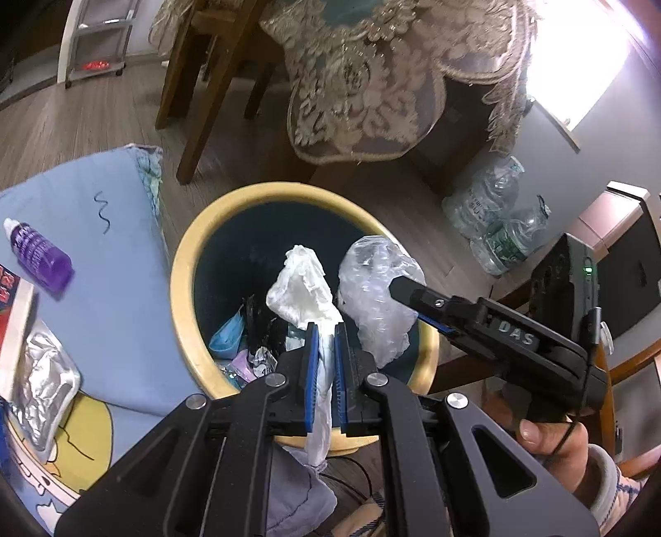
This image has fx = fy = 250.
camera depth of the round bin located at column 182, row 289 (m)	0.15
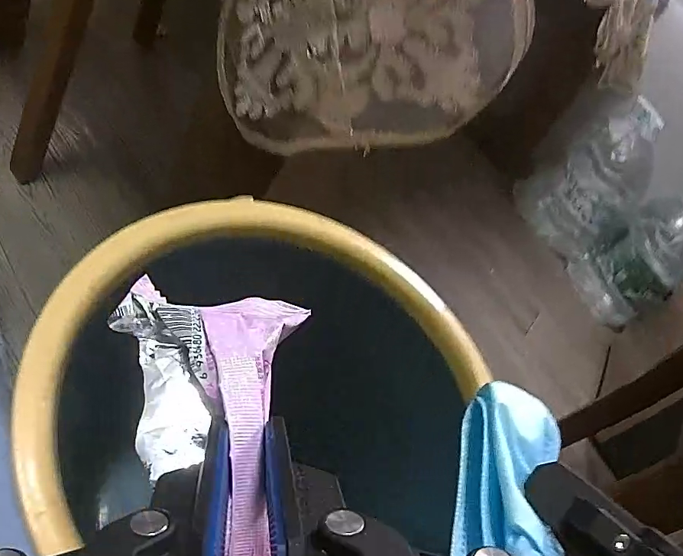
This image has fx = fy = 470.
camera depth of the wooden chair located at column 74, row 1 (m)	0.35
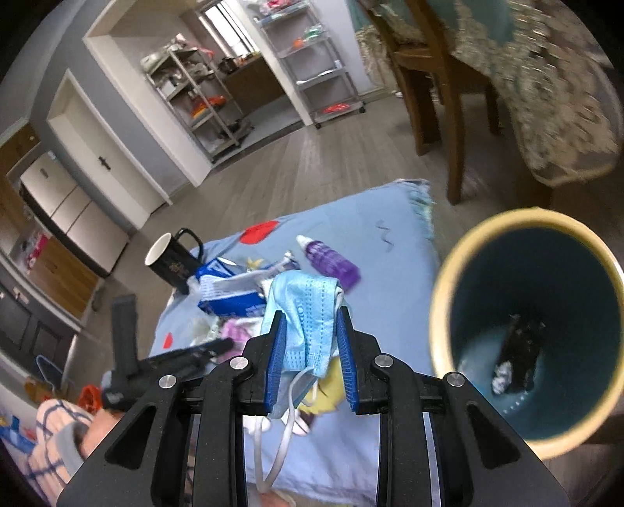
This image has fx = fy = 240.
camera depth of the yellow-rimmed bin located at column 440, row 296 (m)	0.20
